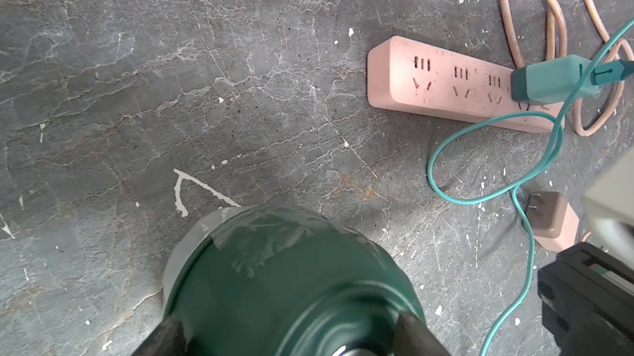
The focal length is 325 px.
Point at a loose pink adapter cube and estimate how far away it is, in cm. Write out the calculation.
Location: (552, 221)
Edge pixels: (532, 227), (574, 212)
Apparent size = sqrt((574 - 532)**2 + (227 - 212)**2) = 45 px
Actual size ~ 4.2 cm
Depth = focal length * actual size / apparent size = 325 * 4.2 / 45 = 30.3 cm
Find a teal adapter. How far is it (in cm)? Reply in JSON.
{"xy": [552, 78], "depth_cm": 25.0}
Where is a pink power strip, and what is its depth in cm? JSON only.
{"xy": [442, 83], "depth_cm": 23.9}
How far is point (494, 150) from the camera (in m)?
0.308
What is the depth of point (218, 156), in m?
0.190
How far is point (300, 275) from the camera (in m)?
0.086
